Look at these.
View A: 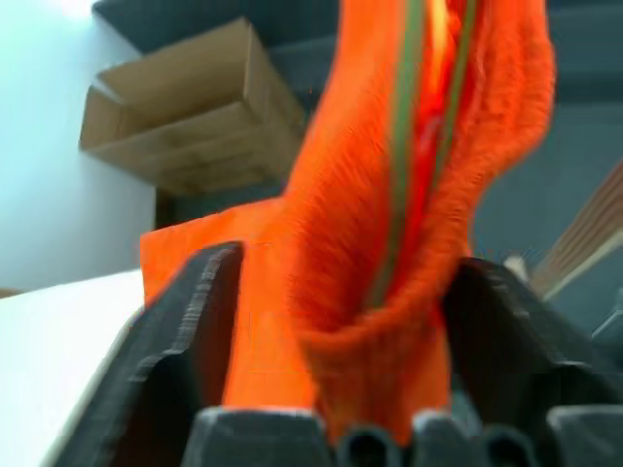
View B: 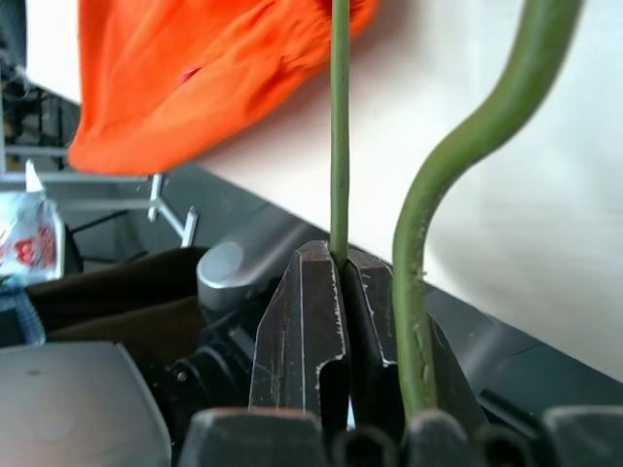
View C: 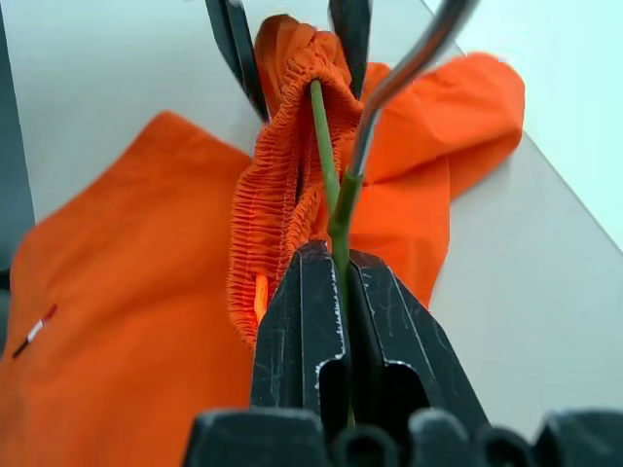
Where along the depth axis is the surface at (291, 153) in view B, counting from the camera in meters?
about 0.170 m
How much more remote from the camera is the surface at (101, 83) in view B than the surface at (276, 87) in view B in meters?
about 0.140 m
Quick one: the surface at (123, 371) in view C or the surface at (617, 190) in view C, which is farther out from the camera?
the surface at (617, 190) in view C
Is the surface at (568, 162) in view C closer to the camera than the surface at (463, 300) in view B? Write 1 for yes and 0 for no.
0
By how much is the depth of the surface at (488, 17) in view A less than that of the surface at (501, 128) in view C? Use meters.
0.159 m
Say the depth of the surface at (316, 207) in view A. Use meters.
about 0.082 m
